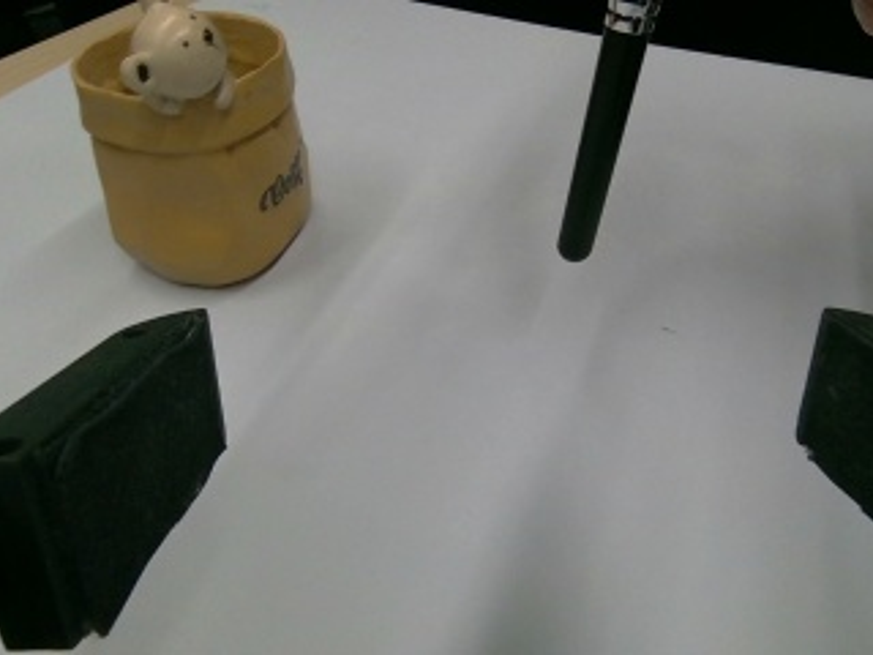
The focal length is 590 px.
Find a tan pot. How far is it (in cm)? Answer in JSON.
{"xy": [205, 167], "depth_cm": 20.4}
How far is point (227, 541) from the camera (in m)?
0.17
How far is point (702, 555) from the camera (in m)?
0.17
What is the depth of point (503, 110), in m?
0.35
